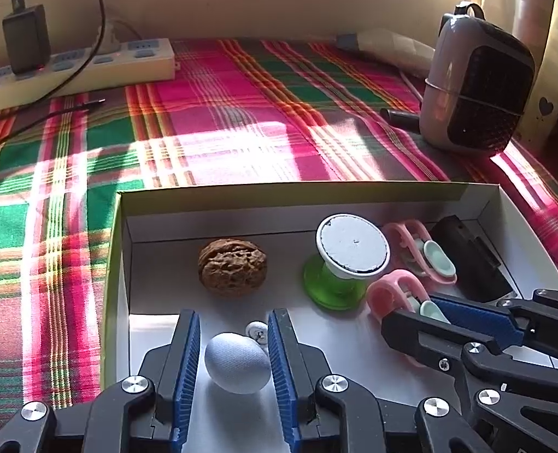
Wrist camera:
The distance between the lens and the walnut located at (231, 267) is 13.4 cm.
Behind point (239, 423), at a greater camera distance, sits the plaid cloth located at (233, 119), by 14.5 cm.
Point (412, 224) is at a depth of 17.5 cm.
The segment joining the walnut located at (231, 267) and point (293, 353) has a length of 5.2 cm.
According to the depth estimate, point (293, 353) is 9.2 cm from the camera.
